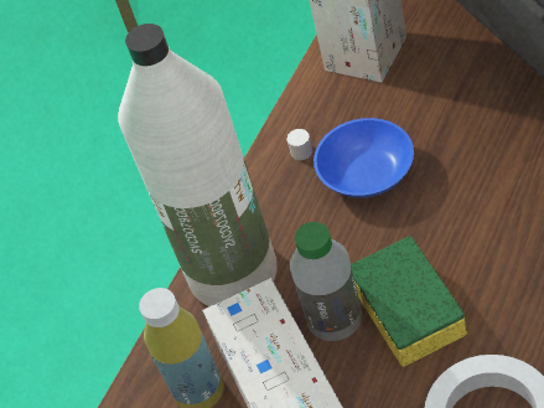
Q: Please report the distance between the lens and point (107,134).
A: Somewhere near 266 centimetres.
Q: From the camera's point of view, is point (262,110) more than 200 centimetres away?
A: Yes.
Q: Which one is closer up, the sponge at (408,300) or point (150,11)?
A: Looks like the sponge at (408,300).
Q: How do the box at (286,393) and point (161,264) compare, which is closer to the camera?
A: Looks like the box at (286,393).
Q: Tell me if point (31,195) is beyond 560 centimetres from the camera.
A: No.
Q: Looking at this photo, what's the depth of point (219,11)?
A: Point (219,11) sits about 284 centimetres away.
